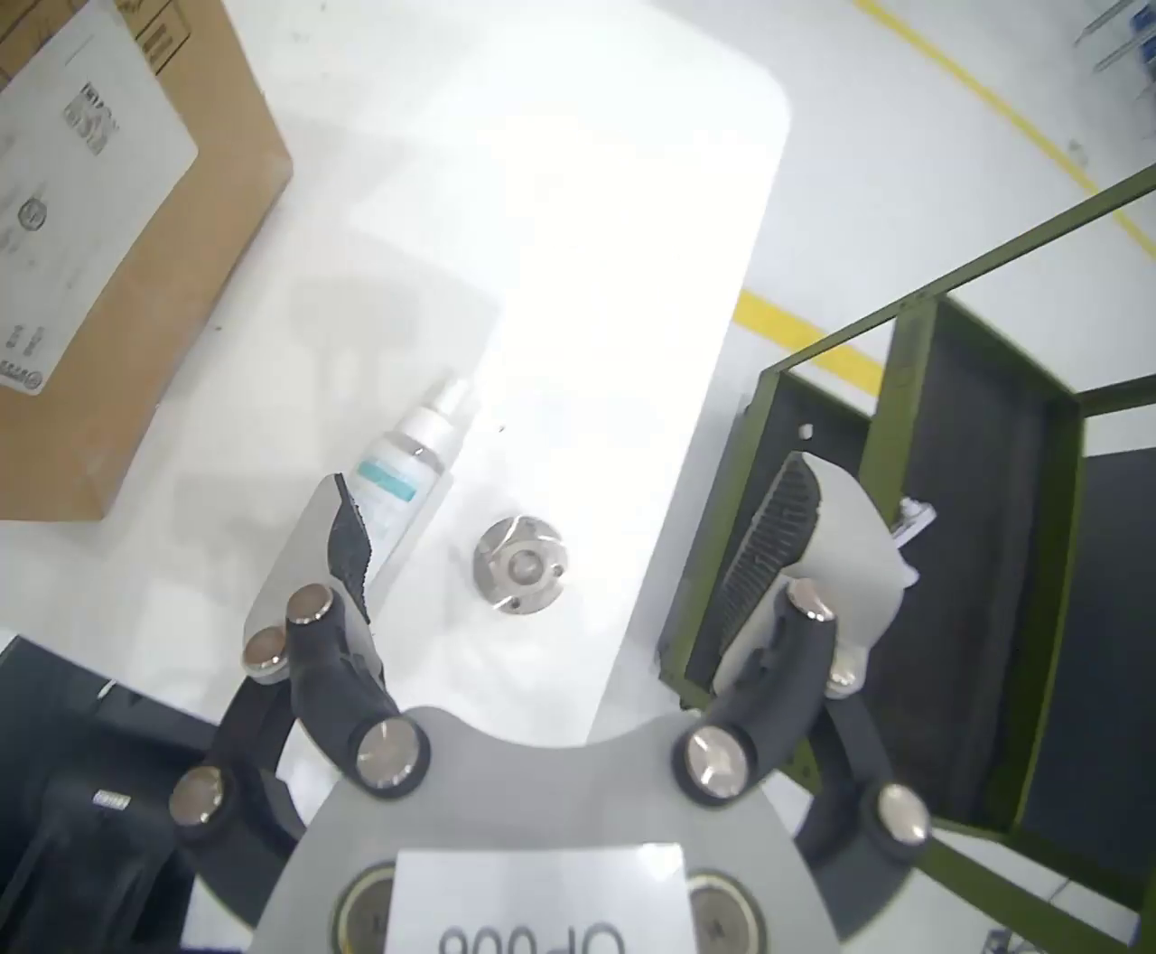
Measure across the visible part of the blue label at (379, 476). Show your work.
Real span ≈ 3.1 cm
Endpoints: (359, 464), (412, 496)
Apparent span = √((412 − 359)² + (496 − 464)²) = 62 px
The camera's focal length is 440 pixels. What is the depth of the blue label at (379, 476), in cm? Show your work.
Depth = focal length × real span / apparent span = 440 × 3.1 / 62 = 22.0 cm
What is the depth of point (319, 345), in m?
0.254
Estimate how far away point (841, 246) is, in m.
1.157
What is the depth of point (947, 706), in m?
0.532
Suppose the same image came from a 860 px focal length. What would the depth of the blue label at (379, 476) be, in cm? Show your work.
Depth = focal length × real span / apparent span = 860 × 3.1 / 62 = 43.0 cm
